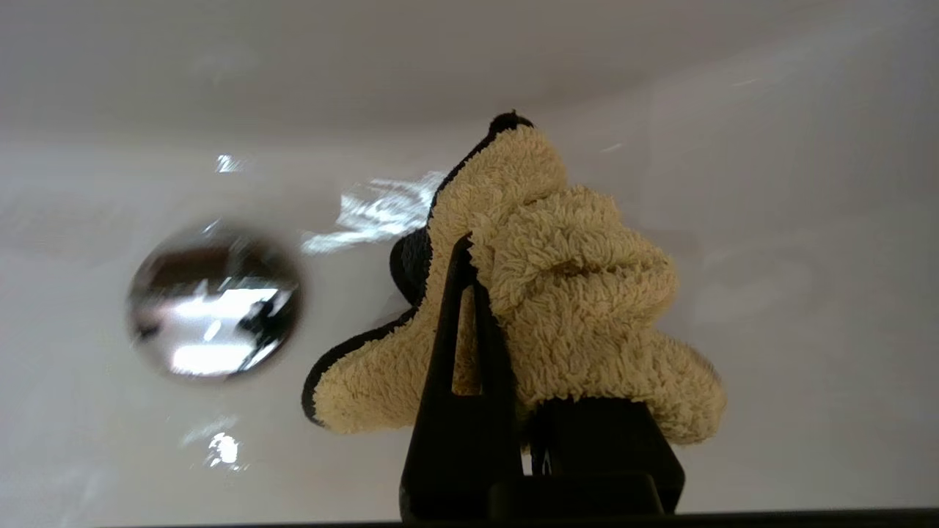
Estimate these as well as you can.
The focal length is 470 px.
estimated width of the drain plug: 2.9 in
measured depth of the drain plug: 8.2 in
